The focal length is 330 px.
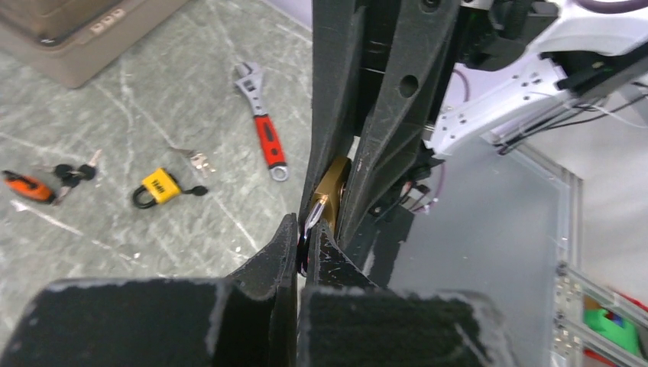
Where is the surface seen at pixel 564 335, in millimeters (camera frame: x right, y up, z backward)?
(505, -313, -682)

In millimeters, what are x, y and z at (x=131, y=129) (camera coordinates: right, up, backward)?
(-311, 91, -532)

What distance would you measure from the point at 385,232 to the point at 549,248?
0.445m

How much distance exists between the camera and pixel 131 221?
483 millimetres

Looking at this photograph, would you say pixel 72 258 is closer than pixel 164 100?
Yes

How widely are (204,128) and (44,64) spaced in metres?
0.234

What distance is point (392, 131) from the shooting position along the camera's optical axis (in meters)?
0.148

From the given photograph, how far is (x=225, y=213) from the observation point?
1.757 feet

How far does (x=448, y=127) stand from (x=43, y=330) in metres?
0.537

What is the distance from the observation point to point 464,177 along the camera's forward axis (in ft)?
2.475

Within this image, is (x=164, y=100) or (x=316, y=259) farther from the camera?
(x=164, y=100)

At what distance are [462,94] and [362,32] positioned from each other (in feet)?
2.396

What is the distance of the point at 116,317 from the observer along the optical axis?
32 millimetres

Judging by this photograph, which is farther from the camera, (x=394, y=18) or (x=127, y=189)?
(x=127, y=189)

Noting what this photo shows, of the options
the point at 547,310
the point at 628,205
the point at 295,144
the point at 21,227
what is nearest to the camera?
the point at 21,227

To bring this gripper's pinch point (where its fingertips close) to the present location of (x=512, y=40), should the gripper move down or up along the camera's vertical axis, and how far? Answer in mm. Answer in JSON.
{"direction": "up", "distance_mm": 123}

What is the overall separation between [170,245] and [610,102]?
850 mm

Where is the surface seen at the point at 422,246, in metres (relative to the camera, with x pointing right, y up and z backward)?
(0.195, -0.119, -0.643)

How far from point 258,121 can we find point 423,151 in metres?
0.296

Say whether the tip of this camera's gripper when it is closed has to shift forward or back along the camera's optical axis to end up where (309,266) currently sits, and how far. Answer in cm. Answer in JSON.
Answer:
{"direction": "back", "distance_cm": 6.0}

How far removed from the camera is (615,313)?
2.507ft

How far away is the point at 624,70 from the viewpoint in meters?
0.370

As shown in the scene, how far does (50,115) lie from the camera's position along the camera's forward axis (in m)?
0.497

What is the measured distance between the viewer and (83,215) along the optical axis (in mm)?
464

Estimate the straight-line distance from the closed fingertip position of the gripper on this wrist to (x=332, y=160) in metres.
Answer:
0.036

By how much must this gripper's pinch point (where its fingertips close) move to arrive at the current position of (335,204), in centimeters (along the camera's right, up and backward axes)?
(1.2, 0.9, -0.6)

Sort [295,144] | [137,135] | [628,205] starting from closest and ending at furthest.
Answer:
[137,135] < [295,144] < [628,205]
